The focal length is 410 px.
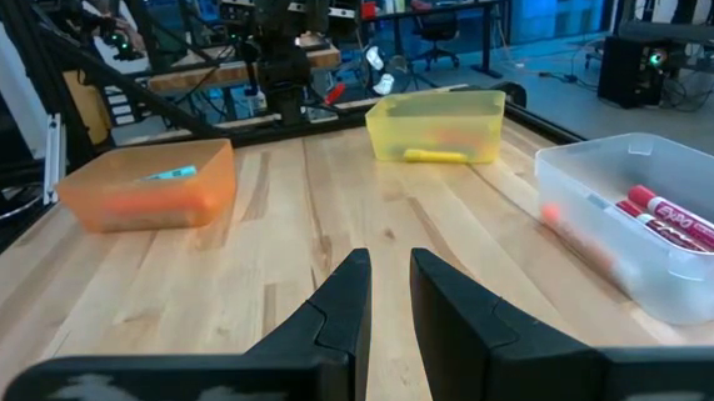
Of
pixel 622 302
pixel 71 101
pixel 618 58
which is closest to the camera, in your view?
pixel 622 302

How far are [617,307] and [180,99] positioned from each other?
5.544ft

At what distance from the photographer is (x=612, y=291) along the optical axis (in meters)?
0.309

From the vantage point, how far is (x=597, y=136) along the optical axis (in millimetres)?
2753

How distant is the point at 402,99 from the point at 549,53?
5.379 meters

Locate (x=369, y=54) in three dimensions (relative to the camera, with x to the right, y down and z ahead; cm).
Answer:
(11.5, -134.8, 374.3)

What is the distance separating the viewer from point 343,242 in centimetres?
41.4

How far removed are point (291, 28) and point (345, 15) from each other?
7.5cm

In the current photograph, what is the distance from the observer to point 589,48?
4624 millimetres

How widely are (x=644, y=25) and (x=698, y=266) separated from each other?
3719 mm

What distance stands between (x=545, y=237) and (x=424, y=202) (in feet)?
0.445

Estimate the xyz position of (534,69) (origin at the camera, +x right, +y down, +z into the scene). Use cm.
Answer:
(200.2, -148.2, 456.1)

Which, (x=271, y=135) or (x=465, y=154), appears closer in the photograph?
(x=465, y=154)

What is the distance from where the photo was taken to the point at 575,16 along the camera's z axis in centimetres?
535.6

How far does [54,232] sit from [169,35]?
1.562 m

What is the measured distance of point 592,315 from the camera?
291 mm

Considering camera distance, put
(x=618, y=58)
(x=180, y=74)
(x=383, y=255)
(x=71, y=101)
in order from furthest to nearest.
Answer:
(x=618, y=58)
(x=180, y=74)
(x=71, y=101)
(x=383, y=255)

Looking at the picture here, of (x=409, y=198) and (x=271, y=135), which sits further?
(x=271, y=135)

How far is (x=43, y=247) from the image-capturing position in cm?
48.0

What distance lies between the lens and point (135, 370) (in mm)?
35

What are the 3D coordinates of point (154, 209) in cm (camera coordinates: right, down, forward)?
(-23.6, 1.0, 47.3)

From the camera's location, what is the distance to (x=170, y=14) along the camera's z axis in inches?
98.22

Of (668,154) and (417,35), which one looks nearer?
(668,154)
